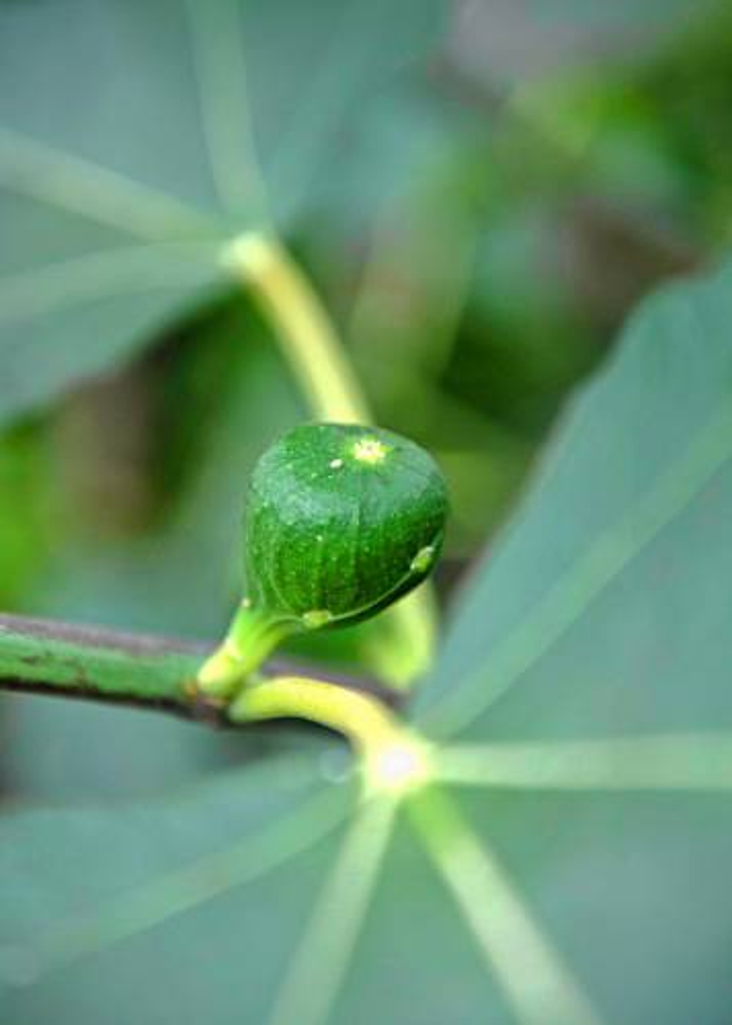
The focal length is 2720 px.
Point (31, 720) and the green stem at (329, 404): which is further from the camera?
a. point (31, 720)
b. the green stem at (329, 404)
a.
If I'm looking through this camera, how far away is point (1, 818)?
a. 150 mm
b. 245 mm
b.
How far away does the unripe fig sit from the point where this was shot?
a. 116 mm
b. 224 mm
b.
